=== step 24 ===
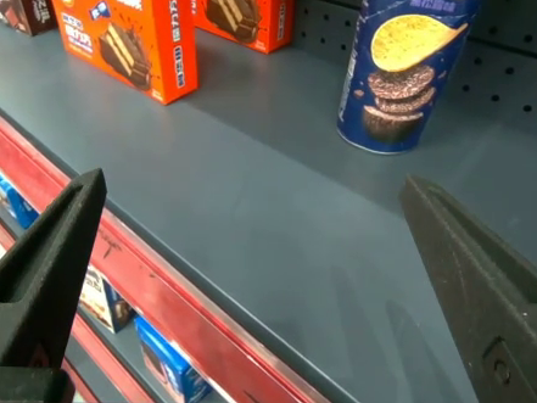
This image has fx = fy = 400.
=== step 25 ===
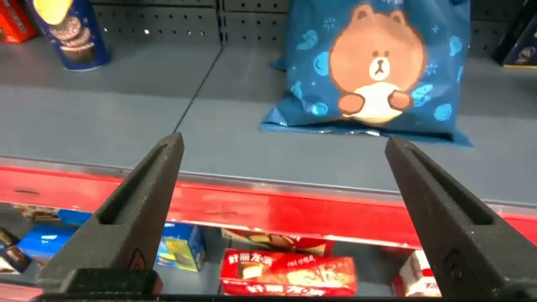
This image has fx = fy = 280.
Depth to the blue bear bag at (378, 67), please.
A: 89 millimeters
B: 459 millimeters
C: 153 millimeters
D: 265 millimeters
D
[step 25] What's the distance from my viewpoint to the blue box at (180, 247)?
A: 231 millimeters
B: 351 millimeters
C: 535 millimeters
C
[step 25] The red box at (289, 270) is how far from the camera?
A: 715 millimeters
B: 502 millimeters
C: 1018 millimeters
B
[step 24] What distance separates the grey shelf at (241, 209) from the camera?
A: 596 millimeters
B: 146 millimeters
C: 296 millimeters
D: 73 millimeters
C
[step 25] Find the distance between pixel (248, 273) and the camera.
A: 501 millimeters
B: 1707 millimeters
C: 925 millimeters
A
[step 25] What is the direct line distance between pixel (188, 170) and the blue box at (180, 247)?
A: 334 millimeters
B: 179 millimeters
A
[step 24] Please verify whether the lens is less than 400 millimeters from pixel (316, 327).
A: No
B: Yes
B
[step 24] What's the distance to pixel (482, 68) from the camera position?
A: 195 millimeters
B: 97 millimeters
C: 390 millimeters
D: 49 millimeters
C
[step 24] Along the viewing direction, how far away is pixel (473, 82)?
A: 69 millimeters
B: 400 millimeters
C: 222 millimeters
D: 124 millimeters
B
